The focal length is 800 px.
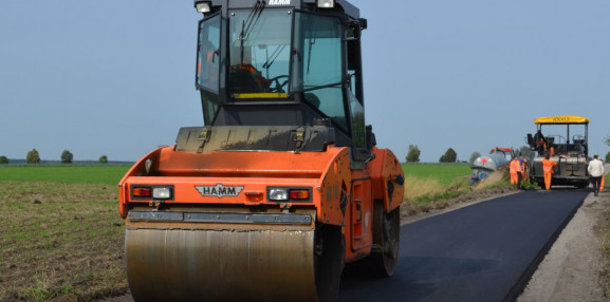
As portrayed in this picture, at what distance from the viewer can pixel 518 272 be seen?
9602 millimetres

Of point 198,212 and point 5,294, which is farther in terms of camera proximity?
point 5,294

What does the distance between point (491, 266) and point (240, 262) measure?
467 cm

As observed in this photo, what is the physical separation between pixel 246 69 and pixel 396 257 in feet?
10.4

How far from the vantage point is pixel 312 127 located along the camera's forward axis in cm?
747

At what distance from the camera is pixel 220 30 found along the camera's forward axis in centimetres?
823

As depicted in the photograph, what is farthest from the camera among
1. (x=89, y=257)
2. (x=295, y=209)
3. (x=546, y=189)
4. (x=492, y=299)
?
(x=546, y=189)

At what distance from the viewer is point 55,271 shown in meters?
9.62

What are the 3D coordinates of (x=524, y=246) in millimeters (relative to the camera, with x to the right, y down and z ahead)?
(3404, 1482, 12187)

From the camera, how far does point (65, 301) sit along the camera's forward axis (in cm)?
755

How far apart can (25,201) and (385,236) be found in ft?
58.4

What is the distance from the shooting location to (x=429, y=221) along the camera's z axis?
1671 centimetres

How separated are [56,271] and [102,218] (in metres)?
8.83

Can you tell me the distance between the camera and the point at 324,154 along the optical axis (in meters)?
7.15

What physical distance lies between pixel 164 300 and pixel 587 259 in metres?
6.66

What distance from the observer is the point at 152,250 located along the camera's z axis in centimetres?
675

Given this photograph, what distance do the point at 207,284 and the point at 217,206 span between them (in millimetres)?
655

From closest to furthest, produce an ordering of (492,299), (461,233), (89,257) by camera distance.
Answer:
1. (492,299)
2. (89,257)
3. (461,233)

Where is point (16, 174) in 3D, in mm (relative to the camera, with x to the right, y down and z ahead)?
(-20378, 1686, 57652)

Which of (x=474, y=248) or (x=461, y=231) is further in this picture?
(x=461, y=231)

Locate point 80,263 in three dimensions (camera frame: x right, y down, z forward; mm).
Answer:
(-2856, 1438, 10353)

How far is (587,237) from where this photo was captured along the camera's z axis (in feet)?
45.7

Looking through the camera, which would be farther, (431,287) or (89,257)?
(89,257)
